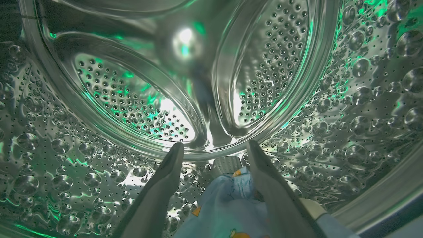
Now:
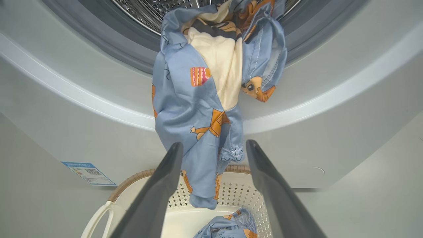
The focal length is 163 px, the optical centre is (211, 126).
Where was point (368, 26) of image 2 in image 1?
out of view
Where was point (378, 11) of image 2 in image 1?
out of view
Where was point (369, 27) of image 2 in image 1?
out of view
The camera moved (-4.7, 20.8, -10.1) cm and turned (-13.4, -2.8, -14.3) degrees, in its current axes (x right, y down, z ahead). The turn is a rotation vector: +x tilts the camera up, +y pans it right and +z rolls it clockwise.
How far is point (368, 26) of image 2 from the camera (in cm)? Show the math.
In image 1: out of view, so can't triangulate
Depth by eye ≈ 15.3 cm
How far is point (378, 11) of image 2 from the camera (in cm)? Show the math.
In image 1: out of view, so can't triangulate
Depth by eye ≈ 14.5 cm
